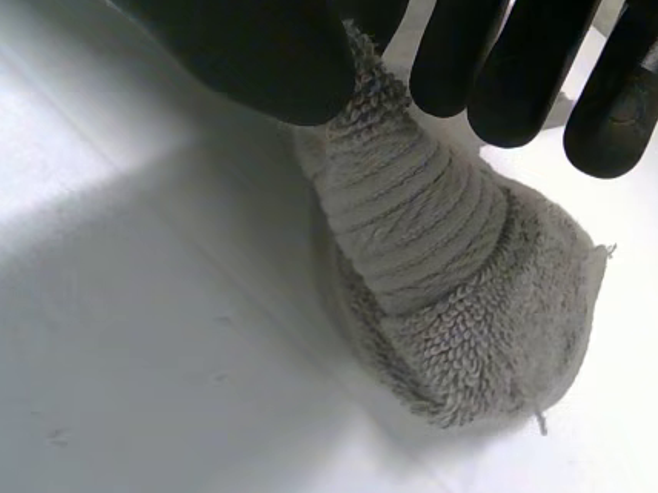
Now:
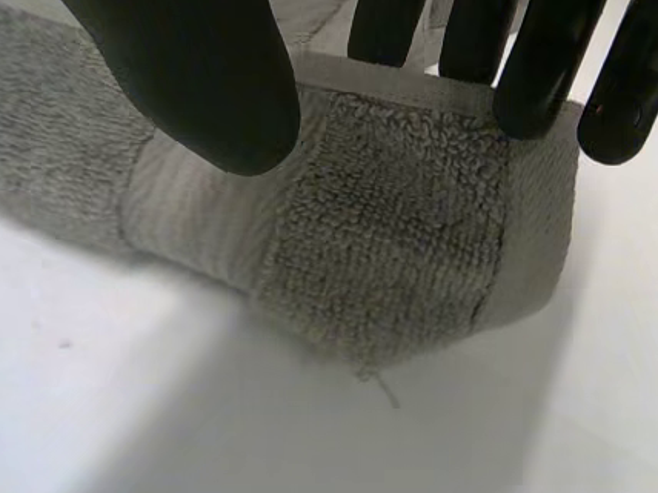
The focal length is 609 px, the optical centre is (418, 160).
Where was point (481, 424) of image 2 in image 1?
out of view
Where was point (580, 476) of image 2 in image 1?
out of view
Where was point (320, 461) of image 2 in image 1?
out of view
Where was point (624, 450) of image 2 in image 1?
out of view
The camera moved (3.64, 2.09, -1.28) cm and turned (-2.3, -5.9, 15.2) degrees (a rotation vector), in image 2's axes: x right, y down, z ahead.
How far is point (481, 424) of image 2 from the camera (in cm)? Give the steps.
Match in image 1: out of view, so can't triangulate
Depth by eye ≈ 15.3 cm
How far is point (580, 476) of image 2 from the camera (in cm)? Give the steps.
Match in image 1: out of view, so can't triangulate
Depth by eye ≈ 15.2 cm
